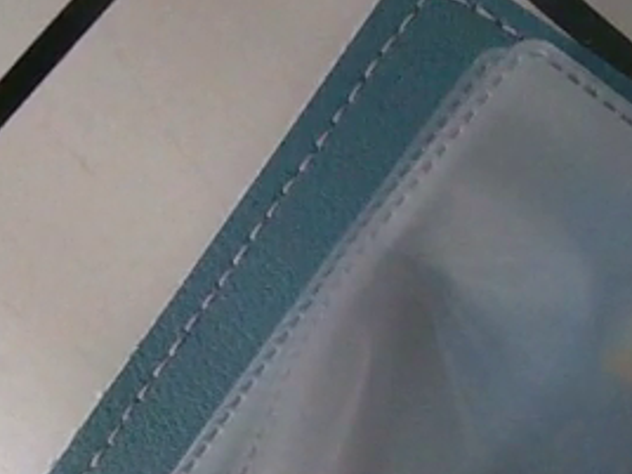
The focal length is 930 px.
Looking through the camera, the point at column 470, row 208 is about 94 mm away.
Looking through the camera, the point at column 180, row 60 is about 108 mm away.
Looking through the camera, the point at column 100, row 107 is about 108 mm away.
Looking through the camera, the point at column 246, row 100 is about 107 mm away.
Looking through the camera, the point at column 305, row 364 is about 94 mm away.
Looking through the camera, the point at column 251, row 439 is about 93 mm away.
